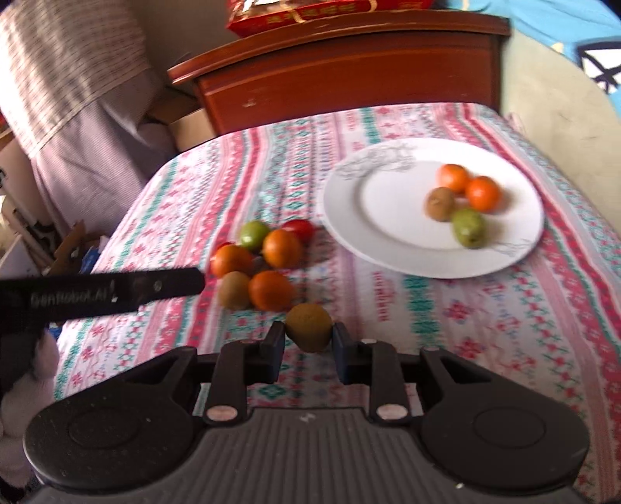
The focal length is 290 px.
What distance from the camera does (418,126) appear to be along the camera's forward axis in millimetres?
335

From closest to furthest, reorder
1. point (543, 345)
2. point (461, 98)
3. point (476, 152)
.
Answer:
1. point (543, 345)
2. point (476, 152)
3. point (461, 98)

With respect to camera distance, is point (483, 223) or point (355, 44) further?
point (355, 44)

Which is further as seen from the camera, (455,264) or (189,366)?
(455,264)

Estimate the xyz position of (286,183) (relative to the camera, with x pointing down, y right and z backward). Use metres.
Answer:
(-0.084, -0.024, -0.309)

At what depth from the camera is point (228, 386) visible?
6.8cm

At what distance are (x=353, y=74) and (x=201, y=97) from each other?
0.225 metres

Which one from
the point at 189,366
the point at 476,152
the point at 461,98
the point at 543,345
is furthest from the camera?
the point at 461,98

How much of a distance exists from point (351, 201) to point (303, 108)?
20.7 centimetres

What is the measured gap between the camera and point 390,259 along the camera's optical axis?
19.3cm

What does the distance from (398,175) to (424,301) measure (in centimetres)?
14.9

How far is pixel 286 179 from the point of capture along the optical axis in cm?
31.6

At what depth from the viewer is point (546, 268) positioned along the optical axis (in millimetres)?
162

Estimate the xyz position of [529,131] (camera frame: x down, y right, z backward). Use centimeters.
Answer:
(-18.0, 31.0, -28.4)

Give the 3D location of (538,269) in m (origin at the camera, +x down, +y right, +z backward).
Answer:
(0.007, 0.172, -0.164)

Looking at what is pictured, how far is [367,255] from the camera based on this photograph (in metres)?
0.198

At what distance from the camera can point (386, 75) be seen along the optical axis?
325 mm

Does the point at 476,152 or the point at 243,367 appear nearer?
the point at 243,367

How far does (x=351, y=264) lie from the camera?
8.32 inches

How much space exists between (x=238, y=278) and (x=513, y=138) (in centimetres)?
35.6

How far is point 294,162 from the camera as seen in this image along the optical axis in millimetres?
336

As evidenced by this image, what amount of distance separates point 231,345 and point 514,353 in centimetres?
15.7

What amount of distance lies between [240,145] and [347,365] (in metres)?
0.383
